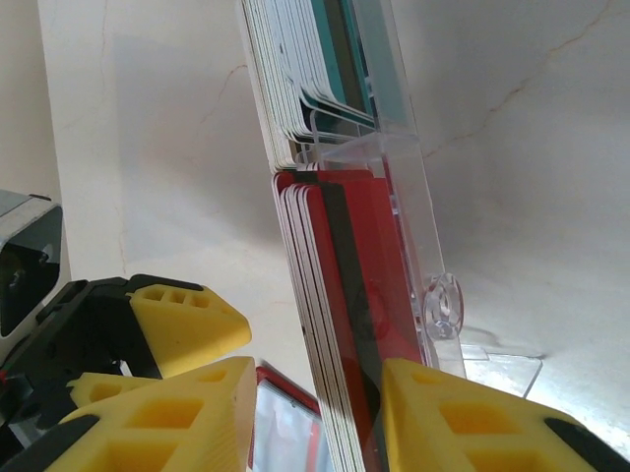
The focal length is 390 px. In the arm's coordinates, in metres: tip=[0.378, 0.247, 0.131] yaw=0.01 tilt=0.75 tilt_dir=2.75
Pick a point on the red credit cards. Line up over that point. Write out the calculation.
Red credit cards: pixel (335, 324)
Spot straight below the gripper: (322, 371)
Gap right in the picture ≈ 0.004 m
Gap up in the picture ≈ 0.014 m
Picture right, in the arm's axes = (cos(yaw), sin(yaw)) = (cos(0.01), sin(0.01)) = (1.000, 0.010)
Picture up, in the arm's axes = (-sin(yaw), cos(yaw)) = (-0.010, 1.000)
Move = gap right × picture right + gap up × picture up = 0.004 × (1.000, 0.010) + 0.014 × (-0.010, 1.000) = (0.004, 0.014) m
New position = tip + move = (0.378, 0.247) + (0.004, 0.014) = (0.382, 0.261) m
Length of the move = √(0.004² + 0.014²) = 0.015 m
Lined up to begin with (within 0.02 m)? 0.015 < 0.02, so yes
